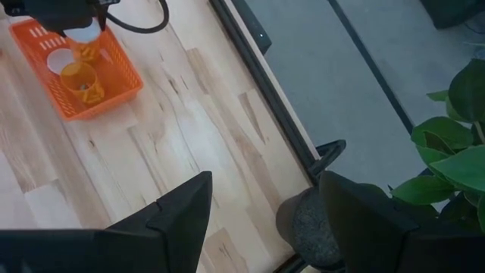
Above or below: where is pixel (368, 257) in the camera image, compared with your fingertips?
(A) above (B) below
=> (B)
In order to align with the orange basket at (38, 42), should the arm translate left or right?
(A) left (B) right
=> (A)
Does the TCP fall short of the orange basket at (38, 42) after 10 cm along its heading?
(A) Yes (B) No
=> (A)
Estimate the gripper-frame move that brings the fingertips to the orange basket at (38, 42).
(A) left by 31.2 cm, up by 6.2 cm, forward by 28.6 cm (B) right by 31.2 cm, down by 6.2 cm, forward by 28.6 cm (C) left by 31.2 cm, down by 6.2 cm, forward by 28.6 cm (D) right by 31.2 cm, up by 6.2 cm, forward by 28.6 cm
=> (A)
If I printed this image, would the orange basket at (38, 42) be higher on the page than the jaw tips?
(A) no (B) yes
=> (B)
